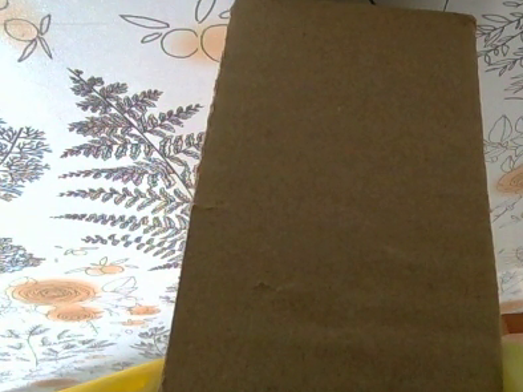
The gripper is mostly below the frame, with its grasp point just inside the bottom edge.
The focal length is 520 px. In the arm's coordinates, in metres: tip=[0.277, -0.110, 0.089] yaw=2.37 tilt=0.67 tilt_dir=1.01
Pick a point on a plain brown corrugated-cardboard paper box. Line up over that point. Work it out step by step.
Plain brown corrugated-cardboard paper box: pixel (335, 359)
Spot straight below the gripper: (270, 53)
Gap right in the picture ≈ 0.002 m
Gap up in the picture ≈ 0.018 m (as if seen from straight overhead; perspective puts the point's pixel below the landing spot)
Picture right, in the arm's axes = (cos(yaw), sin(yaw)) = (cos(2.37), sin(2.37)) = (-0.717, 0.697)
Picture up, in the arm's axes = (-sin(yaw), cos(yaw)) = (-0.697, -0.717)
Move = gap right * picture right + gap up * picture up = 0.002 * (-0.717, 0.697) + 0.018 * (-0.697, -0.717) = (-0.014, -0.012) m
Target = tip + move = (0.277, -0.110) + (-0.014, -0.012) = (0.263, -0.122) m
Length of the move = sqrt((-0.014)^2 + (-0.012)^2) = 0.018 m
Lined up to begin with (within 0.02 m)? 0.018 < 0.02, so yes
